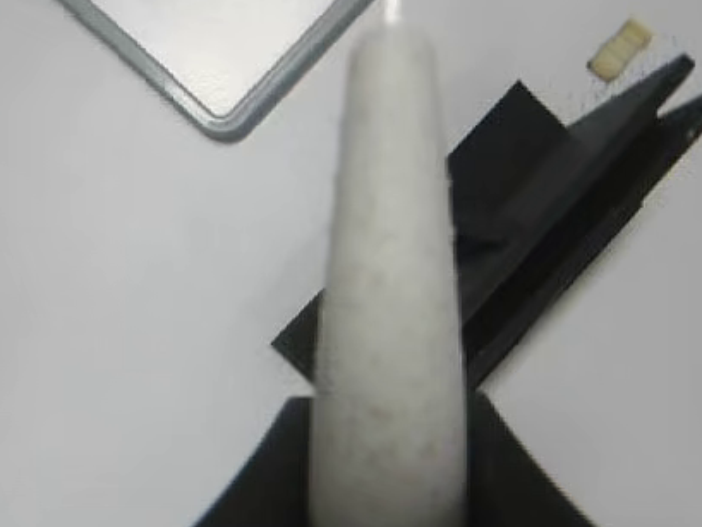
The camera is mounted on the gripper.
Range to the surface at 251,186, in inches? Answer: 14 inches
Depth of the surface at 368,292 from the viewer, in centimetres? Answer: 9 centimetres
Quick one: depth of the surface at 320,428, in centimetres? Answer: 9 centimetres
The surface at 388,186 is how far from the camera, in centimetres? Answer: 10 centimetres
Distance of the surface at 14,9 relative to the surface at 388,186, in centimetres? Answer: 31 centimetres
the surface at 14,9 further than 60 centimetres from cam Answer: No
